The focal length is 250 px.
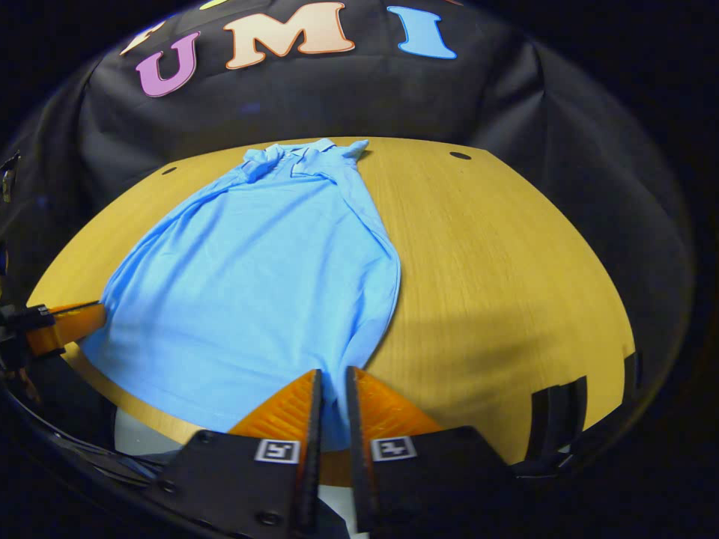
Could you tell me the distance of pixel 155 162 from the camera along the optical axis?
18.90 inches

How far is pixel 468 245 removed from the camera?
23.0 cm

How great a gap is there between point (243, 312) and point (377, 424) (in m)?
0.139

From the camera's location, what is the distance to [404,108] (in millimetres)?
513

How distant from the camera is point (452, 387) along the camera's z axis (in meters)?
0.130

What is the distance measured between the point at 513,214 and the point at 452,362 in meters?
0.270

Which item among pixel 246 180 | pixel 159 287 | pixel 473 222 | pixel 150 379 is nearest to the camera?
pixel 150 379

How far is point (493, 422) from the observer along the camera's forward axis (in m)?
0.107

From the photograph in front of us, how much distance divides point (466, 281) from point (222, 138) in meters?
0.768

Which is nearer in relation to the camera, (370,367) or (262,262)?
(370,367)

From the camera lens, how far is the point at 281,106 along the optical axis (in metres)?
0.488

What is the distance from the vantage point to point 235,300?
177 mm

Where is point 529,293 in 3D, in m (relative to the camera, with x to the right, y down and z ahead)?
(0.163, 0.024, 0.185)

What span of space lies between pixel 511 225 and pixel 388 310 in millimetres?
227

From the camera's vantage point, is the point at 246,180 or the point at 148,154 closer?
the point at 246,180

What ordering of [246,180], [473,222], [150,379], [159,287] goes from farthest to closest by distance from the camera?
[246,180], [473,222], [159,287], [150,379]

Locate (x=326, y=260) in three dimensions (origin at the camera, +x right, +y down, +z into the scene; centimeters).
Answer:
(-2.9, -1.0, 21.2)

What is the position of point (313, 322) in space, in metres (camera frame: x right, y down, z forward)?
(-0.033, 0.043, 0.166)

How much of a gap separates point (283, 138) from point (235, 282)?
0.598 metres

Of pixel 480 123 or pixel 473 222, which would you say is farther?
pixel 480 123

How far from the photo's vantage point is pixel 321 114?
52.1cm

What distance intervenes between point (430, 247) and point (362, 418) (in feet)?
0.602

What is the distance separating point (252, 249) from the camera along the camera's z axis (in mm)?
223
